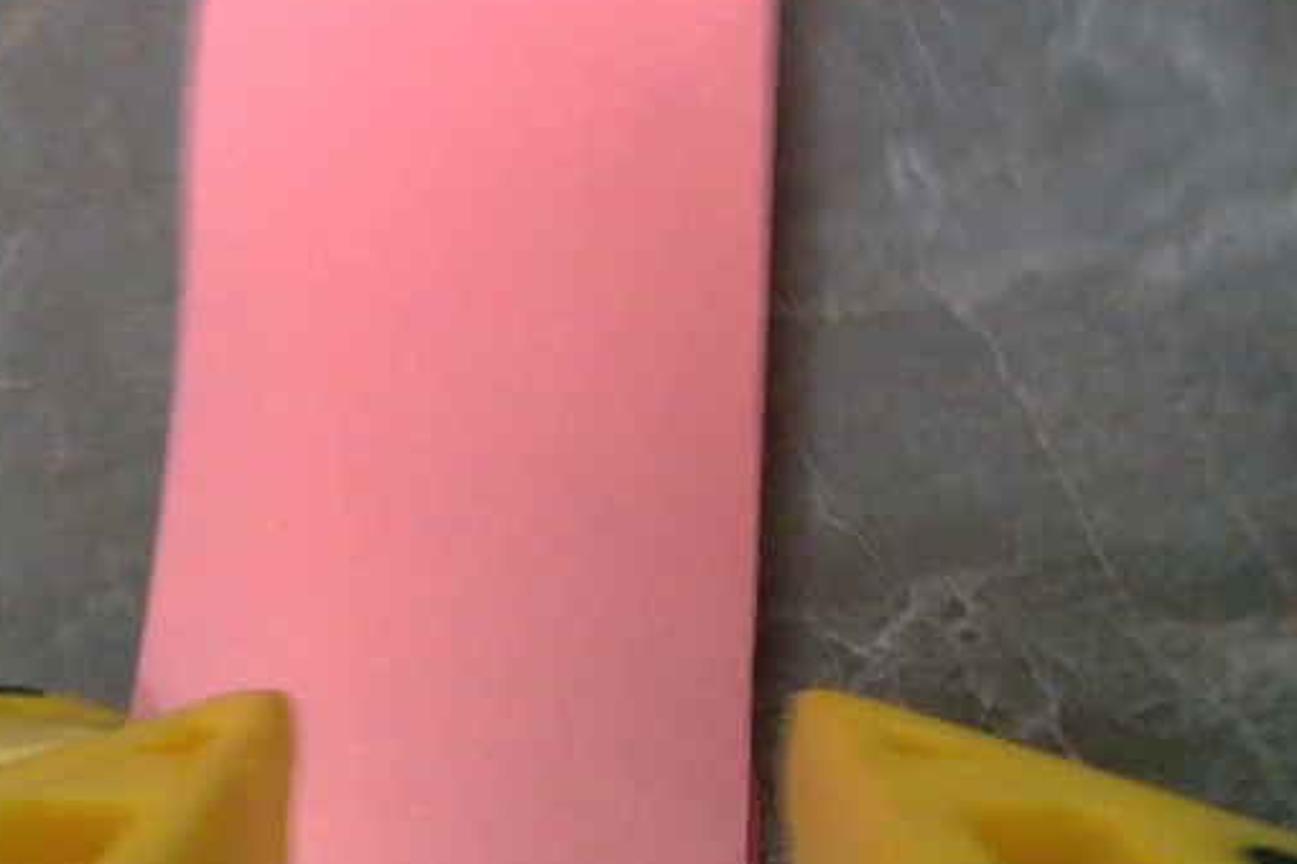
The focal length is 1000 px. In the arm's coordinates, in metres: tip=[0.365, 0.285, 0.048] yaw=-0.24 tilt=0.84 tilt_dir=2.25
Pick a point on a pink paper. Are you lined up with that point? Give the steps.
Pink paper: pixel (462, 493)
Going straight down, the gripper lands at: (701, 676)
Error right in the picture ≈ -0.036 m
Error up in the picture ≈ 0.018 m
Picture right, in the arm's axes = (cos(yaw), sin(yaw)) = (cos(-0.24), sin(-0.24)) = (0.971, -0.238)
Picture up, in the arm's axes = (-sin(yaw), cos(yaw)) = (0.238, 0.971)
Move = error right × picture right + error up × picture up = -0.036 × (0.971, -0.238) + 0.018 × (0.238, 0.971) = (-0.031, 0.026) m
Goal = tip + move = (0.365, 0.285) + (-0.031, 0.026) = (0.334, 0.311) m
Distance to move = √((-0.031)² + 0.026²) = 0.040 m
Lined up (within 0.02 m)? 0.040 ≥ 0.02, so no
